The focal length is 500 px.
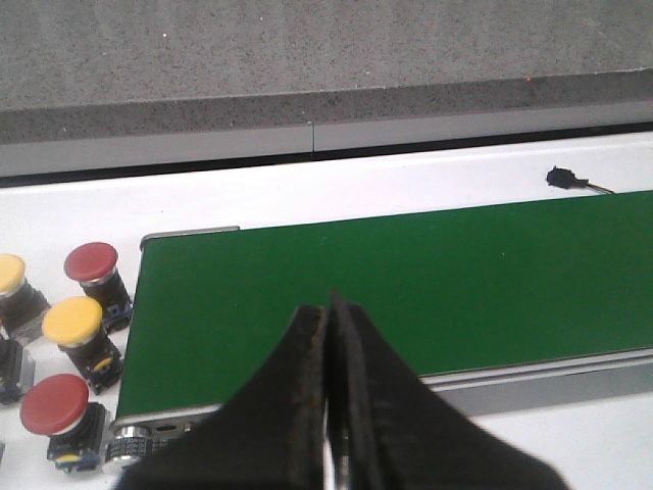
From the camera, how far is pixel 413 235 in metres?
0.41

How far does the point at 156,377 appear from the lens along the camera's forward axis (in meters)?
0.32

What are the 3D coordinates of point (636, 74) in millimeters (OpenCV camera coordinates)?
(345, -166, 563)

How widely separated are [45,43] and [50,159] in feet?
0.50

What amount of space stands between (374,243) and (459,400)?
0.432ft

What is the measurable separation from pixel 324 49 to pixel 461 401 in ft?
1.36

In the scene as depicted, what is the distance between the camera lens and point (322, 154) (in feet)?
1.96

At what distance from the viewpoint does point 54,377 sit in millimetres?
315

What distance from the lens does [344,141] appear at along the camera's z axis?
587mm

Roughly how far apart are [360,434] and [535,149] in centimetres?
60.6

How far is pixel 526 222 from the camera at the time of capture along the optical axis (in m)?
0.42

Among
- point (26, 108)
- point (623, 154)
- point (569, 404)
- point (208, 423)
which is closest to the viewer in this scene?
point (208, 423)

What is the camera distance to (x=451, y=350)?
33.8cm

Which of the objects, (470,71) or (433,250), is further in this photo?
(470,71)

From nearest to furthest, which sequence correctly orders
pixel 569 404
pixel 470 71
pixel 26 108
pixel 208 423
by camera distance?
pixel 208 423
pixel 569 404
pixel 26 108
pixel 470 71

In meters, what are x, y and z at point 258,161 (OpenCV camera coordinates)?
(-0.081, -0.071, 0.588)

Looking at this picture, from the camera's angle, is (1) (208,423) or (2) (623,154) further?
(2) (623,154)

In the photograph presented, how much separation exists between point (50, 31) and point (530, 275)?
1.986ft

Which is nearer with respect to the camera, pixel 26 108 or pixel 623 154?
pixel 26 108

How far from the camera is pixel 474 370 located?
1.080 feet

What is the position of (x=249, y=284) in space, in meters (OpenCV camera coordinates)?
(-0.059, 0.047, 0.376)

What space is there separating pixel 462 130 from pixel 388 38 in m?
0.14

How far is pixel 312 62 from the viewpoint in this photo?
566 millimetres
